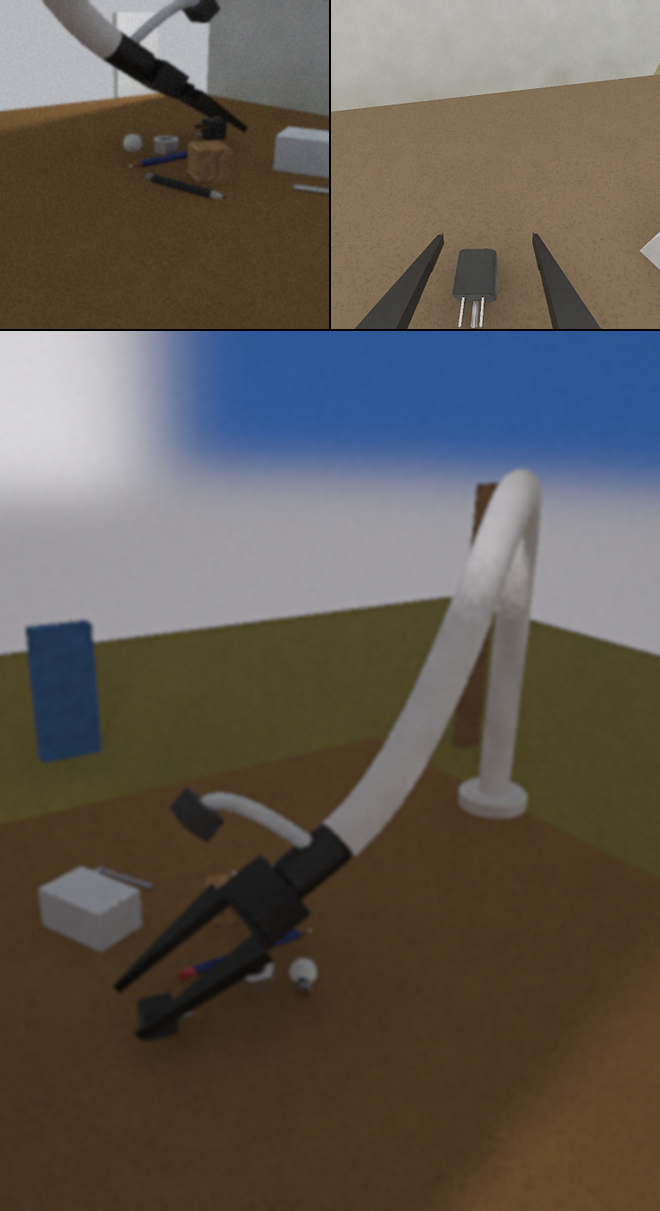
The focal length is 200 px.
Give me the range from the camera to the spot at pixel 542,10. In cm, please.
Around 35.3 centimetres.
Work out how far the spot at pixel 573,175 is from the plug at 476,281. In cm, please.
Roughly 15.0 centimetres in a straight line.
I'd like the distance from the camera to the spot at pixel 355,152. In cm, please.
Somewhere near 27.3 centimetres.
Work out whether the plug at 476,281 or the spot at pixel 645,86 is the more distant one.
The spot at pixel 645,86, I'd say.
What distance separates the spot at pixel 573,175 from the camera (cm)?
I'd estimate 21.7 centimetres.
